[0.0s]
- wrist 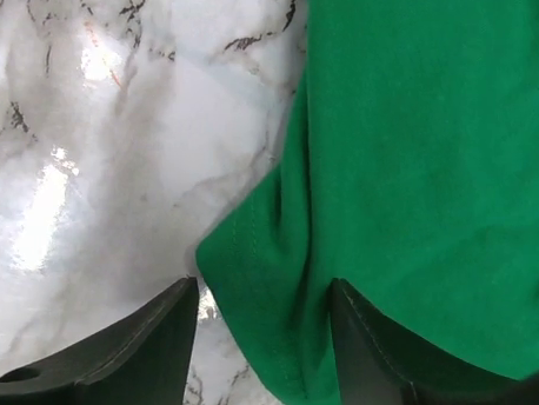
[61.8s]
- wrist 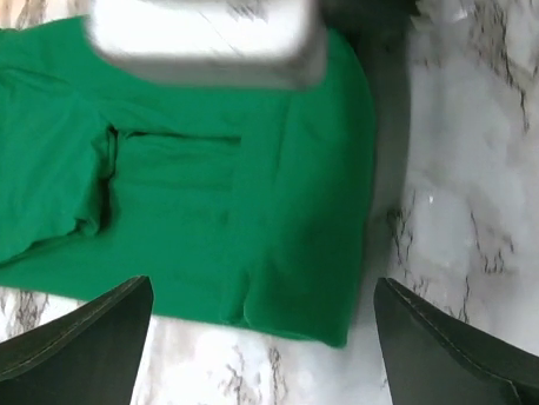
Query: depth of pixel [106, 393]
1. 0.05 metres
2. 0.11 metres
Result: 2.
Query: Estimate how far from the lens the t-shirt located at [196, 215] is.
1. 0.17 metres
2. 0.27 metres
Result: 2.
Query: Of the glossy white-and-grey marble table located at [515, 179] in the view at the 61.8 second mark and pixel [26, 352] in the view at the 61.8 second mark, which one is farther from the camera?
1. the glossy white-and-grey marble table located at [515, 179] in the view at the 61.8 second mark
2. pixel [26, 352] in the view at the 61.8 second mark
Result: 1.
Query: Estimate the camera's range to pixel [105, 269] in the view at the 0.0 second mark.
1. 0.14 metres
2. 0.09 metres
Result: 1.
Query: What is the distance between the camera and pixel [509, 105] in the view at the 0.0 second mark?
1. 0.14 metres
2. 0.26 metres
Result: 1.
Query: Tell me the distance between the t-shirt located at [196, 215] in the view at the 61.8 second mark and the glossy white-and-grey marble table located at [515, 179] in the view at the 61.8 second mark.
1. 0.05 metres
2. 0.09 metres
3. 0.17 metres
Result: 3.
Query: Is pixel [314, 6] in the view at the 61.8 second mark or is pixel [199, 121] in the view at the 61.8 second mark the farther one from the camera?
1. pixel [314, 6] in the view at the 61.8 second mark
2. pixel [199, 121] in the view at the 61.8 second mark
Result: 2.
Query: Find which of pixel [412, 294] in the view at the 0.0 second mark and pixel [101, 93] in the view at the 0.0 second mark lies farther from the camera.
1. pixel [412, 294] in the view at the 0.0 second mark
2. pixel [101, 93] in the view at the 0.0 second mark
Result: 1.
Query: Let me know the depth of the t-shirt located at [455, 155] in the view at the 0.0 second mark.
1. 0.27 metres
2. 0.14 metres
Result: 2.
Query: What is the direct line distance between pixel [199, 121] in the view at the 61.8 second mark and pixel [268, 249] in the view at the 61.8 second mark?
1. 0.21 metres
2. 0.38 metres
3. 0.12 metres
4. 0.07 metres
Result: 3.
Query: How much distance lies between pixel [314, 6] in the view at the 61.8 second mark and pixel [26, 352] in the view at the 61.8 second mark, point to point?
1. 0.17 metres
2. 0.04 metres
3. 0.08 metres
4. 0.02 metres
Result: 3.
